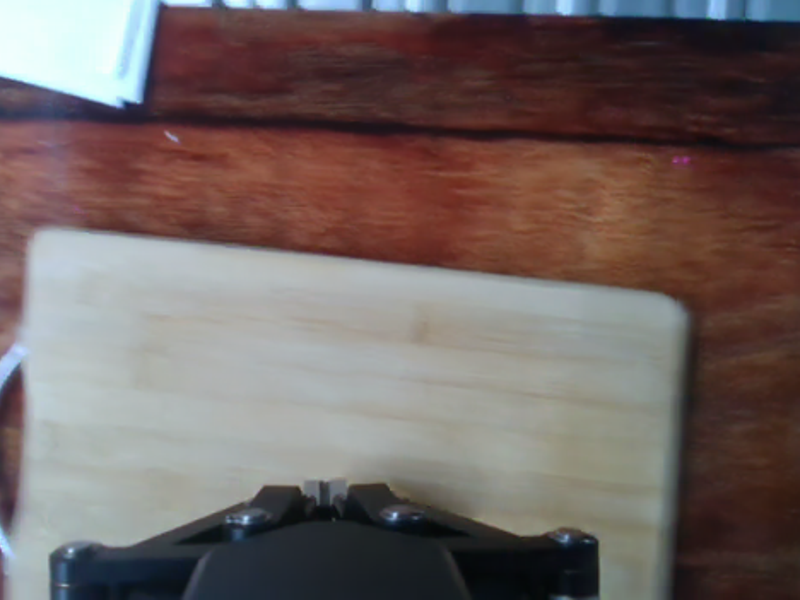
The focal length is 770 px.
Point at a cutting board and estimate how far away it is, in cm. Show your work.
Position in the image: (238, 370)
Endpoints: (26, 413), (678, 454)
Size in pixels = √((678 - 26)² + (454 - 413)²) = 653 px
Real size ≈ 33.6 cm
Depth = focal length · real size / size in pixels = 770 · 33.6 / 653 = 39.6 cm
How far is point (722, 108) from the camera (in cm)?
40.6
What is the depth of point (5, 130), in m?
0.415
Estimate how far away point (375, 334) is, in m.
0.396
